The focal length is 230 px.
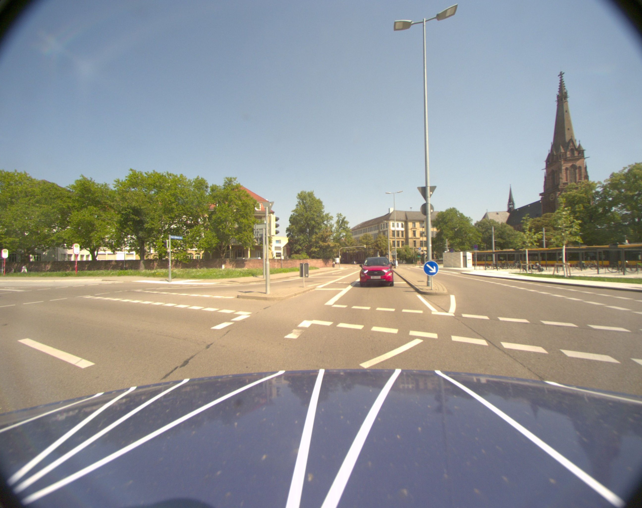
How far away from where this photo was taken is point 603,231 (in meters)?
48.1

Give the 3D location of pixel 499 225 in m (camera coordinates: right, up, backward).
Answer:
(61.19, 10.59, -77.86)

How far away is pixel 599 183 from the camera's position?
53268 millimetres

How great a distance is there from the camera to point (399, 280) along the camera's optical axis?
50.5 ft

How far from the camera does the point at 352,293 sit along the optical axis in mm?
10200

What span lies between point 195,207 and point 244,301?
4126 cm

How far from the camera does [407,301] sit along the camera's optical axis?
7.84 m

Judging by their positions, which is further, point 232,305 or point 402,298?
point 402,298

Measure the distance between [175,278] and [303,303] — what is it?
1636cm

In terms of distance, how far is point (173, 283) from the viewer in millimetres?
16816

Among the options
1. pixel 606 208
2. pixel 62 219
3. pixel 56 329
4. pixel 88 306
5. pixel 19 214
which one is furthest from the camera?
pixel 606 208

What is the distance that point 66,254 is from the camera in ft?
182

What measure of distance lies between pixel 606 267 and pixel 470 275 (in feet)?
78.0

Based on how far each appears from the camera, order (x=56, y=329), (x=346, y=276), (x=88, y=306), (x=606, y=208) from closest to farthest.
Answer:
(x=56, y=329), (x=88, y=306), (x=346, y=276), (x=606, y=208)

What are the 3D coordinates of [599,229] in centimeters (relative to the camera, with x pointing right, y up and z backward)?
(5964, 589, -4847)

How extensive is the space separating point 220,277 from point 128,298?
969 cm

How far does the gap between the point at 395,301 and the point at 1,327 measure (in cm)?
1125

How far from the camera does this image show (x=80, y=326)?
230 inches

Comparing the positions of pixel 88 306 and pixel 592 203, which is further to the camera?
pixel 592 203

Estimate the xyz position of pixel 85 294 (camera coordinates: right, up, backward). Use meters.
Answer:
(-12.08, -1.94, -11.52)

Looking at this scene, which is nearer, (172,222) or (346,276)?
(346,276)

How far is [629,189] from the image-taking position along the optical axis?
44850 millimetres

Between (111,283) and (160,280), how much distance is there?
2960 millimetres
